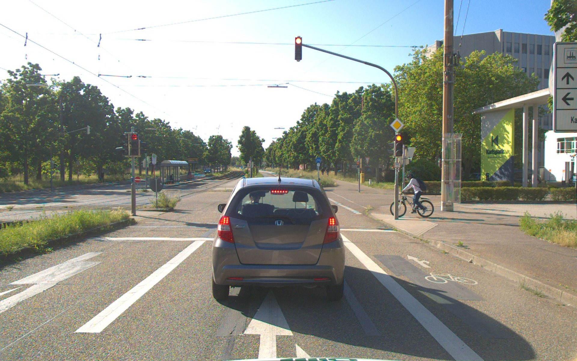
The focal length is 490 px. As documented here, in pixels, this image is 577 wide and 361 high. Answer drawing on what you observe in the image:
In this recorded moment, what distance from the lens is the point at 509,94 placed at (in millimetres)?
54936

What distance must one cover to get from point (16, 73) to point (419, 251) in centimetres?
5646

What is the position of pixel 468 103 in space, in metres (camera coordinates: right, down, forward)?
(19.02, -7.70, 52.73)

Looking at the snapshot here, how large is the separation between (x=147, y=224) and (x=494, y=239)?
10.4 meters

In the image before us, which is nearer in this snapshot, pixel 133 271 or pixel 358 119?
pixel 133 271

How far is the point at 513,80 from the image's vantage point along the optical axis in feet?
184

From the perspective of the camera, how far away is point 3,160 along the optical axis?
5698 cm

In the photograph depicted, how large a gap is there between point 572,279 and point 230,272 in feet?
16.8

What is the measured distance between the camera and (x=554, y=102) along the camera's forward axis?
404 inches

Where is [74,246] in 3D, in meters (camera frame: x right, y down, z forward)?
(-4.87, 1.46, 10.79)

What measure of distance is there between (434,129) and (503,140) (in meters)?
7.52

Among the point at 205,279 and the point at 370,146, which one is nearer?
the point at 205,279

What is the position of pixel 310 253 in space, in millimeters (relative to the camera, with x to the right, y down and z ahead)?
(199, 852, 5692)

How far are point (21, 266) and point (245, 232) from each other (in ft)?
16.4

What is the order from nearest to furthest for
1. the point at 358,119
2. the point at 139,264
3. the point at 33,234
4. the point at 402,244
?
the point at 139,264 → the point at 33,234 → the point at 402,244 → the point at 358,119

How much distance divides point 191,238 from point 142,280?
16.7 feet

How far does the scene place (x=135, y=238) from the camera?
12.3m

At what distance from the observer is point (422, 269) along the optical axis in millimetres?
8555

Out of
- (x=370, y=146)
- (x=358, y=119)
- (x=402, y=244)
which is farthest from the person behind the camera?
(x=358, y=119)

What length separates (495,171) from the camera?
5094cm

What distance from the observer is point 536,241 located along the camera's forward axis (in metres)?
11.9

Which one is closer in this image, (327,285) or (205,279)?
(327,285)

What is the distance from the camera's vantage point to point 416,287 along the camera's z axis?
7.05 m
